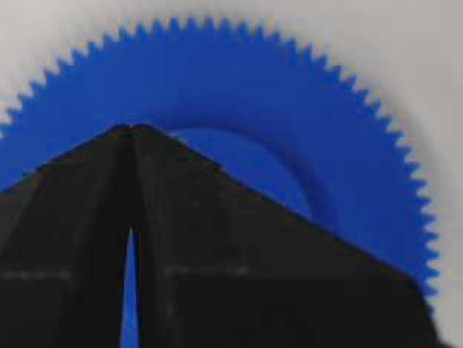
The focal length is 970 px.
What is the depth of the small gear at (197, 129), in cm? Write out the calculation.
Real span ≈ 11.0 cm
Endpoints: (28, 94), (414, 175)
Span in the image = √((414 - 28)² + (175 - 94)²) = 394 px
Depth = focal length · real span / span in the image = 970 · 11.0 / 394 = 27.1 cm
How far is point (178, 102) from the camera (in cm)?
27.5
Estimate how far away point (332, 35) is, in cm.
29.2
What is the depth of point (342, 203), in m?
0.268
